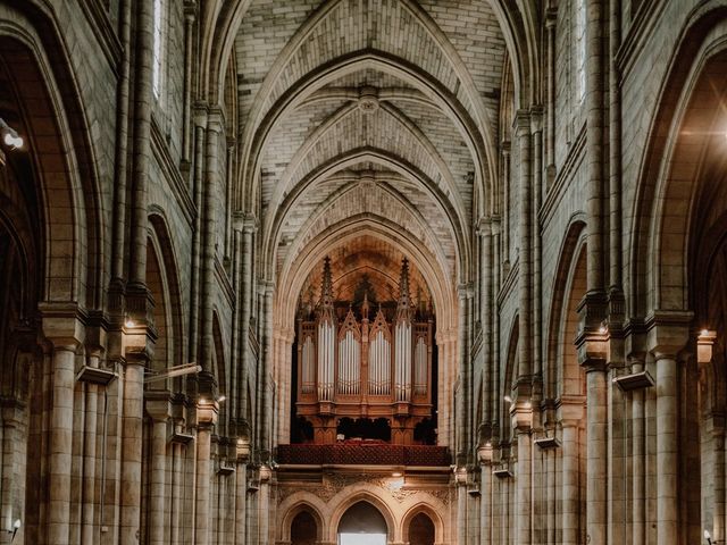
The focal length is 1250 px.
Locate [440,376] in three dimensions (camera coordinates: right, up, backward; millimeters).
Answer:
(3358, -4553, -54562)

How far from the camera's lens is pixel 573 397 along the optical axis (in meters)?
25.4

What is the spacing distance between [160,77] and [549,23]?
9043 millimetres

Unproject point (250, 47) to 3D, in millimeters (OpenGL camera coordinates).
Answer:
(-3289, 6562, -36250)

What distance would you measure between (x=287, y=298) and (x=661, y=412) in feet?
125

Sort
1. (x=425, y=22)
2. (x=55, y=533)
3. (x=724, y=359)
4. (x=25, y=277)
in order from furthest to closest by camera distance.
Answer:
(x=425, y=22)
(x=724, y=359)
(x=25, y=277)
(x=55, y=533)

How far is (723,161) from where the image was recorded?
59.2 ft

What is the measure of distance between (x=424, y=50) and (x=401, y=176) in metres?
12.3

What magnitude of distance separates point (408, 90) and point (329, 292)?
53.9ft

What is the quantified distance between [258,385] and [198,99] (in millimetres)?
17524

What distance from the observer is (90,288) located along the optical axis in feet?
59.7

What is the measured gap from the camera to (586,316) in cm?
1952

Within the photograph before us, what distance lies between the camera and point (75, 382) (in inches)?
693

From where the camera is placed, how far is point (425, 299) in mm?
58656

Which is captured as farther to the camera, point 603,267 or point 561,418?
point 561,418

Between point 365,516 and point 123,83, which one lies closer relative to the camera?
point 123,83

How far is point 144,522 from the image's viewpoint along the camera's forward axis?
24.5m

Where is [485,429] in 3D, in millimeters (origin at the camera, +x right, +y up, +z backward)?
(3602, -4641, -36750)

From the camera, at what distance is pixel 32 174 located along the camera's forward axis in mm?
19172

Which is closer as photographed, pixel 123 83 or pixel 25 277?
pixel 123 83

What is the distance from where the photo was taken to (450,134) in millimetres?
43312

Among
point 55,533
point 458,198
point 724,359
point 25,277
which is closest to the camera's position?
point 55,533

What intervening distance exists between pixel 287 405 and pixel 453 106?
21322 mm
